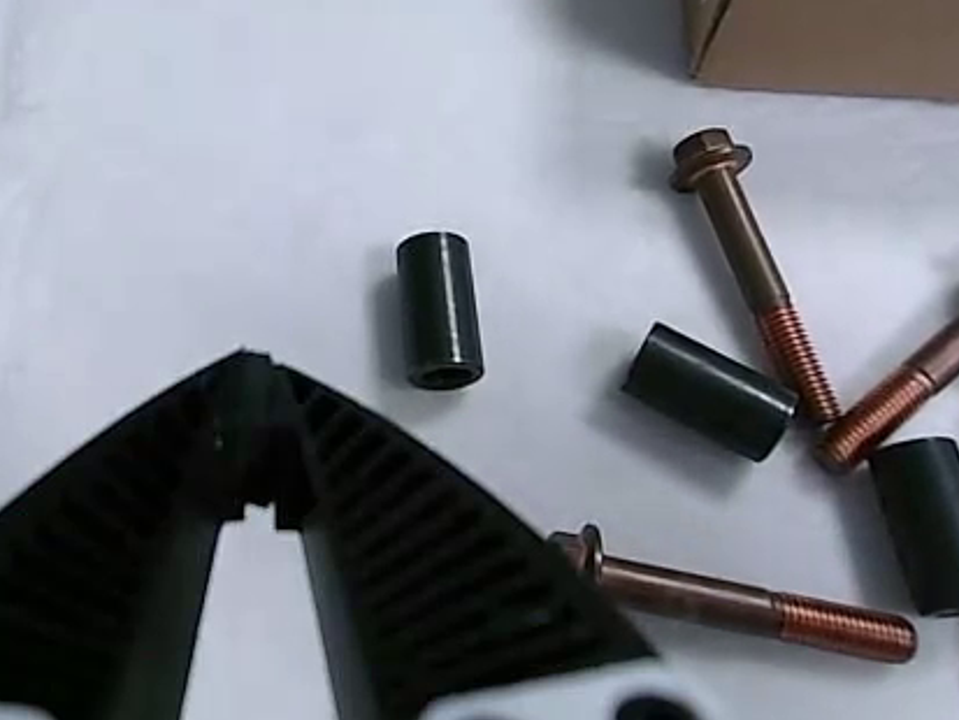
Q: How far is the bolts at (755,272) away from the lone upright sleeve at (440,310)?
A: 3.0 inches
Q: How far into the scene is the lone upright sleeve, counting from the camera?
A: 9.7 inches
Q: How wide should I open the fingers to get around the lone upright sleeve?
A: 0.7 inches
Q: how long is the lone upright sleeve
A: 1.5 inches
